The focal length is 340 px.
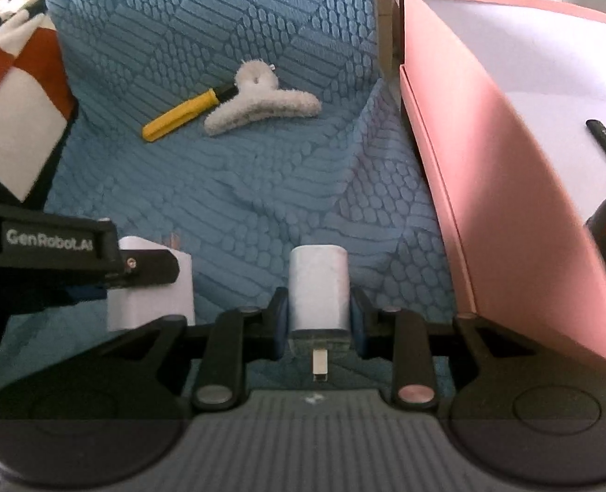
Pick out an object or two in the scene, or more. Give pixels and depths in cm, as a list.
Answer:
- pink box (487, 186): 13.7 cm
- yellow-handled screwdriver (182, 114): 33.6 cm

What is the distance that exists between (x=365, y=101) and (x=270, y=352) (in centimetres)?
29.9

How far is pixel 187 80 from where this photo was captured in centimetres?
32.5

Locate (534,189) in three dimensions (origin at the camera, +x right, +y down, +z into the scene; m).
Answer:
(0.078, -0.017, 0.094)

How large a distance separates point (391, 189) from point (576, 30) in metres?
0.295

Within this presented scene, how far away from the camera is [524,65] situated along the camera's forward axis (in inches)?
10.75

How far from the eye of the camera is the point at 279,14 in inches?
11.02

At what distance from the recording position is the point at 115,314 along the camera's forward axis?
0.528 ft

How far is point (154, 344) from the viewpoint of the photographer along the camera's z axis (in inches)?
2.91

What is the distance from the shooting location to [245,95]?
0.989 ft

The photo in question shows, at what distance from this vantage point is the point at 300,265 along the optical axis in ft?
0.437

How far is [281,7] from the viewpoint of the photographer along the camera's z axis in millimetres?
273

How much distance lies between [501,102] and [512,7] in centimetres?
24.3

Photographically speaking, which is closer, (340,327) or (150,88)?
(340,327)

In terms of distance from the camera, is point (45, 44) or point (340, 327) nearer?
point (340, 327)

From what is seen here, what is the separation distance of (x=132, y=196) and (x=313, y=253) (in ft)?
0.757

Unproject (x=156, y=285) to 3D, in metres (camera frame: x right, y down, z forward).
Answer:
(-0.080, 0.023, 0.175)

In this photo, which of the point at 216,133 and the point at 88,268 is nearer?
the point at 88,268
